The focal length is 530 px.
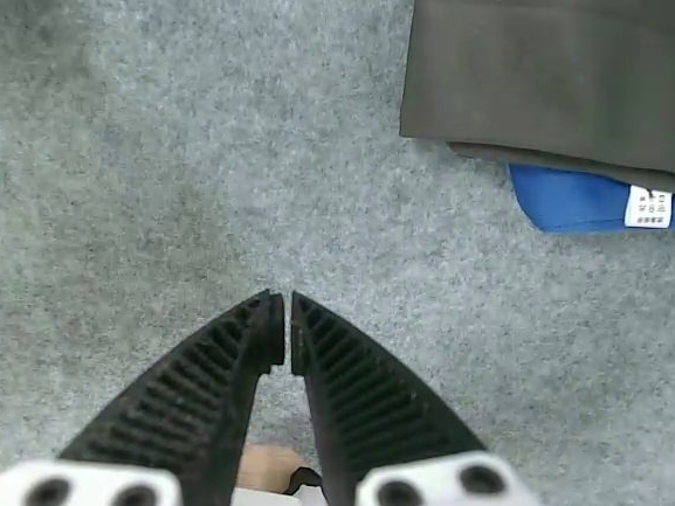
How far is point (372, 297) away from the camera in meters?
0.228

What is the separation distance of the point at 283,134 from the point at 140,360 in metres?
0.122

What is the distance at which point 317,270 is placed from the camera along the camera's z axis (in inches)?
8.79

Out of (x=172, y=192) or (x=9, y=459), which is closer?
(x=172, y=192)

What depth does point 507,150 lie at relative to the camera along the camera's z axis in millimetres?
172

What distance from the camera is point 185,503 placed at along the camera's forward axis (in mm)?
75

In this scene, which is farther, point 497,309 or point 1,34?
point 497,309

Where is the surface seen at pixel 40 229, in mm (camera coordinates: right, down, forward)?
(-122, -10, 215)

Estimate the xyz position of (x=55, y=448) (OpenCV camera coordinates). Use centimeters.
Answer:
(-13.7, 9.5, 25.7)

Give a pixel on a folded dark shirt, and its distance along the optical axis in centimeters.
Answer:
(557, 56), 16.0 centimeters

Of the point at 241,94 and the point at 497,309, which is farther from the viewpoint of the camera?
the point at 497,309

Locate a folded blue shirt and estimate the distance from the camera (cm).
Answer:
[580,196], 18.1 cm

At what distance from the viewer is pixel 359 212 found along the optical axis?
21.3cm

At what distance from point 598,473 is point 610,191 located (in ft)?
0.524

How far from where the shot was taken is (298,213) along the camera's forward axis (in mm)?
213

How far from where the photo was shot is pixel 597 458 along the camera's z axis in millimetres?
263

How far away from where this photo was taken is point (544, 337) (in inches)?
9.33

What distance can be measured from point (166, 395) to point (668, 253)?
21.1 cm

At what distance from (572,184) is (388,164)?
6.5cm
